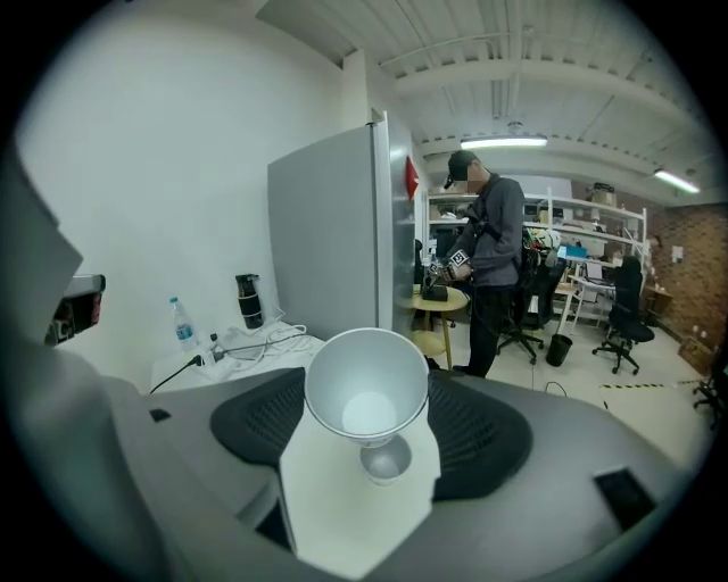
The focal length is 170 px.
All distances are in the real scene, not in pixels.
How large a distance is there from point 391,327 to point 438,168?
3.53m

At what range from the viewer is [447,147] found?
2338 millimetres

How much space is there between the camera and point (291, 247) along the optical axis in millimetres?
661

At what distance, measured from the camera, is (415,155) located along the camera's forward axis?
7.945 feet

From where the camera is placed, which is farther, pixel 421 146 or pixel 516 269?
pixel 421 146

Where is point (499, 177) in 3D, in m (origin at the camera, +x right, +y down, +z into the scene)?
(0.744, -0.595, 0.693)

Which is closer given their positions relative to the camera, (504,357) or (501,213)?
(501,213)

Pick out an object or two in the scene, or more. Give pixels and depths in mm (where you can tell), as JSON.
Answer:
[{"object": "grey cabinet", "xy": [331, 227], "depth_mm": 563}, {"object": "held cup", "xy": [386, 458]}, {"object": "person", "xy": [495, 260], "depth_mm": 749}]

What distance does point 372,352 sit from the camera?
114 millimetres

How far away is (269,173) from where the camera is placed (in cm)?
62.1

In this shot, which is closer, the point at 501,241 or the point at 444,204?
the point at 501,241

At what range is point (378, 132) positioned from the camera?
407mm

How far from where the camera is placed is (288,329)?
703 millimetres

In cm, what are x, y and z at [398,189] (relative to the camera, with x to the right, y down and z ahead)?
(11.5, -31.9, 50.9)

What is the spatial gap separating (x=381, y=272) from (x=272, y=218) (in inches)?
21.17

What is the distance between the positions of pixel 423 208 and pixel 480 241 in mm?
2214

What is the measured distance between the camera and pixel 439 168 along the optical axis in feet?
9.02

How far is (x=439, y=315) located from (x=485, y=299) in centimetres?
153.7
